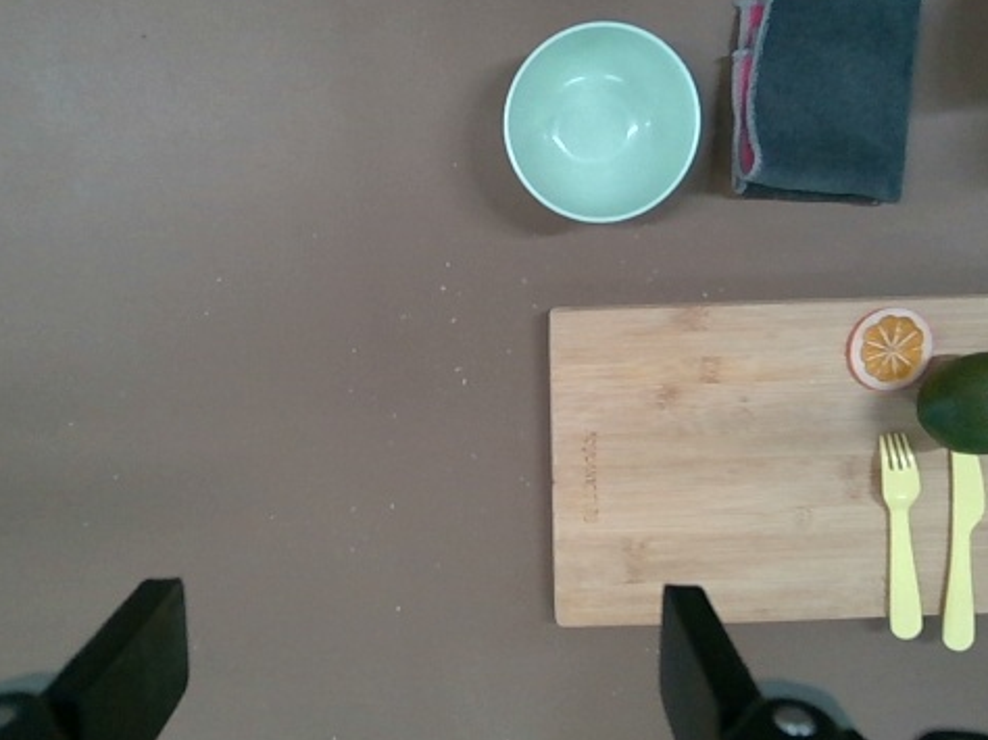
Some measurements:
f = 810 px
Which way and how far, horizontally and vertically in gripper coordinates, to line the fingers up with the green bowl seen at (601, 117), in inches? 3.6 in to the right; 5.6 in up.
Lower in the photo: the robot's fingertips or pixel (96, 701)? Pixel (96, 701).
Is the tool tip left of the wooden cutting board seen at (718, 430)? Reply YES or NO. YES.
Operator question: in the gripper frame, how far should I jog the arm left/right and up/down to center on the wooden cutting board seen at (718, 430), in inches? 7.0 in to the right; 2.8 in down.
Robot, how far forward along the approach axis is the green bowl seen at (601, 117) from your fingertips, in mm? 386 mm.
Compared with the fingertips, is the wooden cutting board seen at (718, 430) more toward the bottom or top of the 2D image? Top.
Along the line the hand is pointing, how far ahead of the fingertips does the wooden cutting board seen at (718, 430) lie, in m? 0.396 m.
